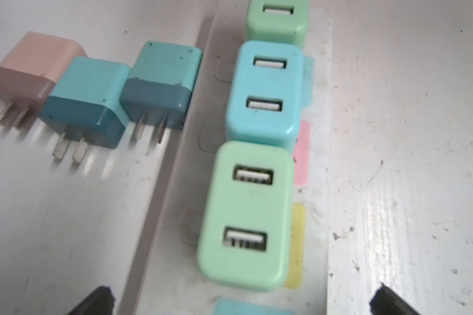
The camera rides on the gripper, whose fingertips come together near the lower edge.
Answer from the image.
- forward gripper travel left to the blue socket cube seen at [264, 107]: 27mm.
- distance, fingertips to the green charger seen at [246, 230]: 34mm.
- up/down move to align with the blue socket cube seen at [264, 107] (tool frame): Up 58mm.
